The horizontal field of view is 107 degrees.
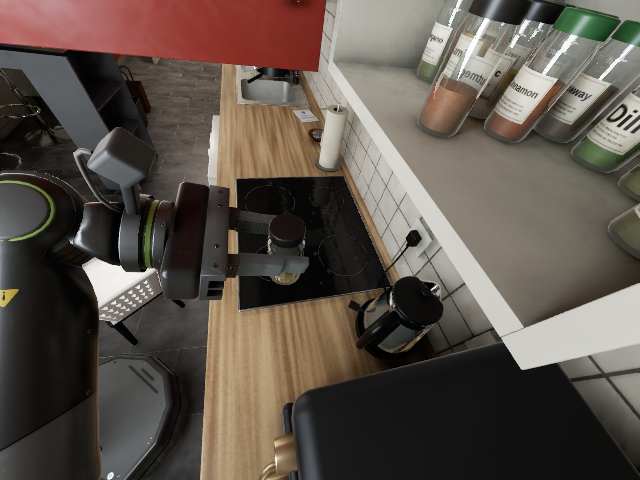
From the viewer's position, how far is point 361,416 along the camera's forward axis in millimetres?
249

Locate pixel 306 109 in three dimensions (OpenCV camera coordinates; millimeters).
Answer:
(-87, -844, 1527)

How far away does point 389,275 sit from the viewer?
0.827 m

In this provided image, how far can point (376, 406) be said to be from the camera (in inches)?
10.08

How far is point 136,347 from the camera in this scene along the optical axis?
1.369 m

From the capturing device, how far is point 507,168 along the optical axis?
20.8 centimetres

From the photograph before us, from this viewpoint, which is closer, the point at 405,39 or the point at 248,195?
the point at 405,39

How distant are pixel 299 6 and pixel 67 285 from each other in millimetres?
356

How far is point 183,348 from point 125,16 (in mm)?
1567

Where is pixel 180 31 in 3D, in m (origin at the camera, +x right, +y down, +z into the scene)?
(-0.159, -0.237, 0.268)

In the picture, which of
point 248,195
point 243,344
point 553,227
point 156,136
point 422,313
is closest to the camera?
point 553,227

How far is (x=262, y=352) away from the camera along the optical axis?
0.621 meters

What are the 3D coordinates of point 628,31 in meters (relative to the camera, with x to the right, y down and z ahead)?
(0.260, -0.176, 0.199)

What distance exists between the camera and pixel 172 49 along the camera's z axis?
0.279m

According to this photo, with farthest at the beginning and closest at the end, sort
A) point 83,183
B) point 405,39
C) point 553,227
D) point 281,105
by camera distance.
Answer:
1. point 83,183
2. point 281,105
3. point 405,39
4. point 553,227

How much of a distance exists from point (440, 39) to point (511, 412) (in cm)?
45.5

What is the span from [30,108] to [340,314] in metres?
3.402

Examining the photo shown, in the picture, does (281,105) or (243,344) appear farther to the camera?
(281,105)

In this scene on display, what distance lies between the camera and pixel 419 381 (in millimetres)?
278

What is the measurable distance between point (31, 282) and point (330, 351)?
23.85 inches

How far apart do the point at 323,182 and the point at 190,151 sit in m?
2.147

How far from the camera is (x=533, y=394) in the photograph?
286 mm

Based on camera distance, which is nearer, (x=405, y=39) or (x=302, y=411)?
(x=302, y=411)
